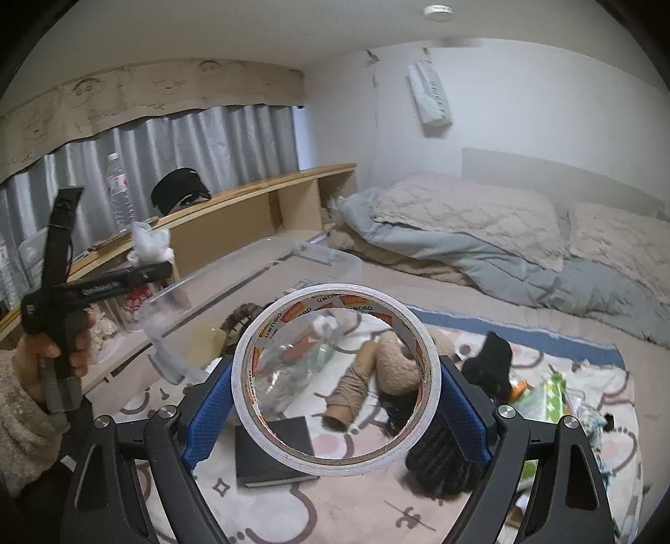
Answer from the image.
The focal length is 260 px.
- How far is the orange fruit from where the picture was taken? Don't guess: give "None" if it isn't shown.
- None
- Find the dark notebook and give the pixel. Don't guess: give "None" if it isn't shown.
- 257,458
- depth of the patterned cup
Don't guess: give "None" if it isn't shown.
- None
